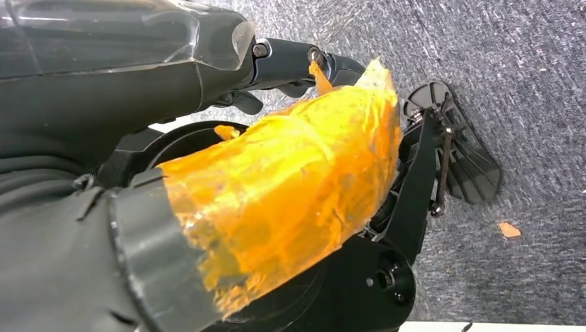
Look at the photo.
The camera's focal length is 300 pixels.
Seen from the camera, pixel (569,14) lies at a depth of 29.8 cm.
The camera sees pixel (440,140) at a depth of 37.2 cm.
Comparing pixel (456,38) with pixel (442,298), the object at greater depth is pixel (442,298).
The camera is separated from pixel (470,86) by 37.2 cm.
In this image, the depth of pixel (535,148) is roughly 33.7 cm.
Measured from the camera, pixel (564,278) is 33.3 cm away.
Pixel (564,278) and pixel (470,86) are 24.6 cm apart.
